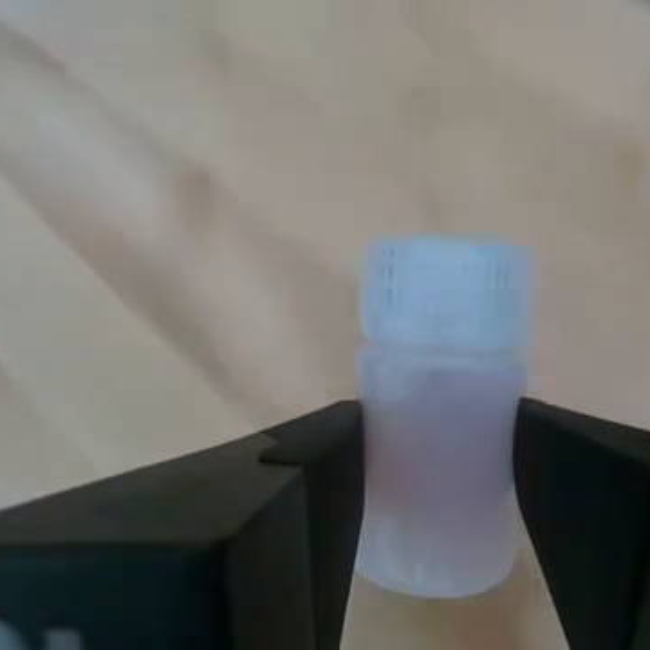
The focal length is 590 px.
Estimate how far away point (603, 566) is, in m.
0.071
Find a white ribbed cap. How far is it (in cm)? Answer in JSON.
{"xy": [445, 291], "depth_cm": 8.9}
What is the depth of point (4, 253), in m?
0.185
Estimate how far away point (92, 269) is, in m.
0.179
